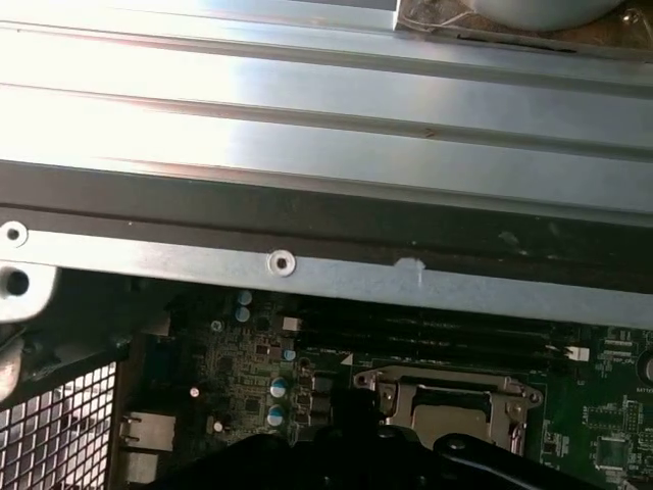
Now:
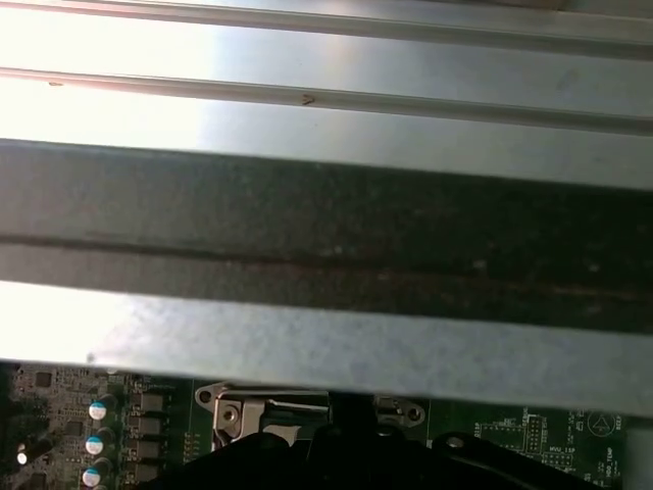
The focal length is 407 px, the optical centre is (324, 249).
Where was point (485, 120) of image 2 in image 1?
[582, 154]
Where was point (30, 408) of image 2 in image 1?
[214, 388]
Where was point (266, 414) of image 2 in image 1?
[418, 396]
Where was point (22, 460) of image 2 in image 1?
[218, 428]
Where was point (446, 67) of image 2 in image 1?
[550, 109]
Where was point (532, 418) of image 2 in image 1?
[630, 403]
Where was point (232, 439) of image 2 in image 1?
[385, 415]
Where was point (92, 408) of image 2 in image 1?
[273, 387]
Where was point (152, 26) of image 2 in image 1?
[303, 69]
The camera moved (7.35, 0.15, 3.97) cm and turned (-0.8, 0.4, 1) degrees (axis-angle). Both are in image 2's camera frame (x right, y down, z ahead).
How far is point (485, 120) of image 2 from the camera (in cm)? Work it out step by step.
Same point in image 1: (582, 154)
Lens distortion: small
With the camera's turn undone = (582, 154) rotated by (0.8, -0.4, -1) degrees = (577, 144)
Shift in x = 577 − 485 = 92 px
Pixels from centre = 577 − 324 = 253 px
Depth = (focal length × move right − pixels from centre × move ahead) ÷ shift = (407 × 7.35 − 253 × 3.97) ÷ 92 = (2991.45 − 1004.41) ÷ 92 = 1987.04 ÷ 92 = 21.6 cm
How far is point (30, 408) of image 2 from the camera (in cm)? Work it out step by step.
Same point in image 1: (214, 388)
Lens distortion: small
With the camera's turn undone = (214, 388) rotated by (0.8, -0.4, -1) degrees = (214, 384)
Shift in x = 214 − 30 = 184 px
Pixels from centre = 214 − 324 = -110 px
Depth = (focal length × move right − pixels from centre × move ahead) ÷ shift = (407 × 7.35 − (-110) × 3.97) ÷ 184 = (2991.45 − (-436.7)) ÷ 184 = 3428.15 ÷ 184 = 18.6 cm
